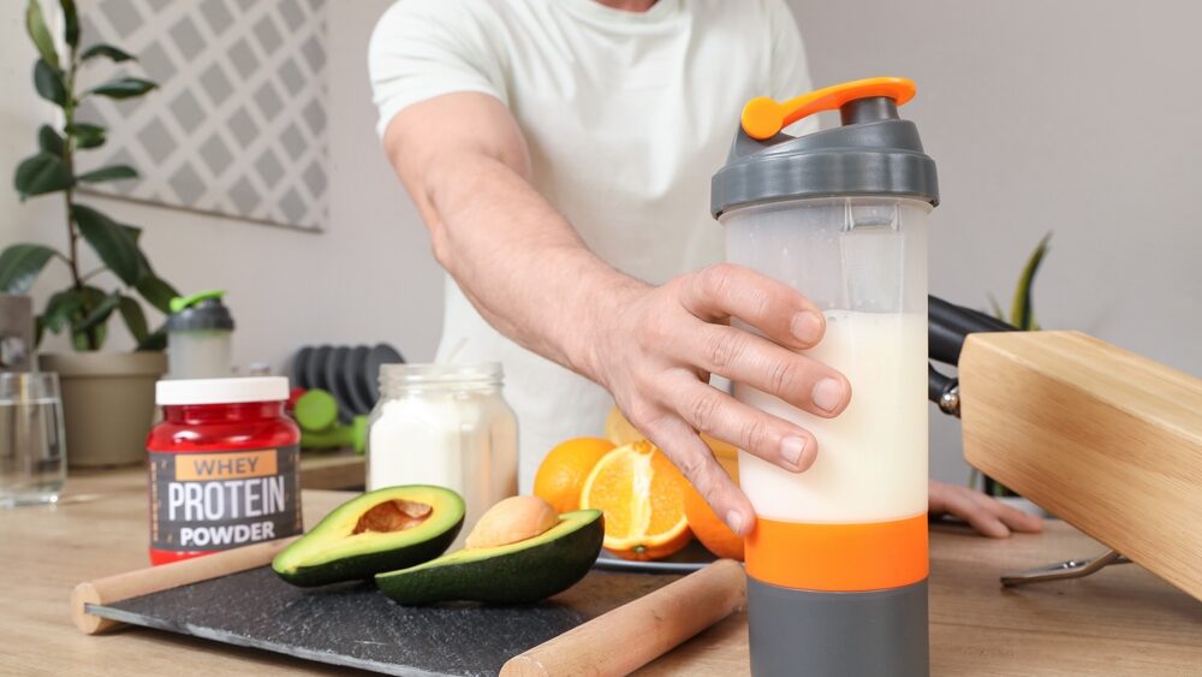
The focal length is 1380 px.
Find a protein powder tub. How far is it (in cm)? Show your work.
Position in the image: (221, 465)
Endpoints: (200, 554), (243, 379)
Span in the image = sqrt((243 - 200)^2 + (554 - 379)^2) = 180 px
True span: about 11.2 cm
Depth = focal length * true span / span in the image = 1380 * 11.2 / 180 = 85.9 cm
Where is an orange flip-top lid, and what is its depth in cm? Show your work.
Position in the image: (816, 102)
Endpoints: (742, 122), (912, 81)
Span in the image = sqrt((912 - 742)^2 + (122 - 81)^2) = 175 px
True span: about 7.6 cm
Depth = focal length * true span / span in the image = 1380 * 7.6 / 175 = 59.9 cm
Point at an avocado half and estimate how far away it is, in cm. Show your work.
Position in the image: (505, 568)
Endpoints: (382, 592), (604, 536)
Span in the image = sqrt((604 - 382)^2 + (592 - 536)^2) = 229 px
True span: about 12.0 cm
Depth = focal length * true span / span in the image = 1380 * 12.0 / 229 = 72.3 cm
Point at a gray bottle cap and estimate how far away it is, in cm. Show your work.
Position in the image: (829, 161)
Endpoints: (712, 180), (921, 149)
Span in the image = sqrt((921 - 712)^2 + (180 - 149)^2) = 211 px
True span: about 8.9 cm
Depth = focal length * true span / span in the image = 1380 * 8.9 / 211 = 58.2 cm
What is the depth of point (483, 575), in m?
0.720
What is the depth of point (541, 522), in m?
0.741
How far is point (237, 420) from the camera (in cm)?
86.1
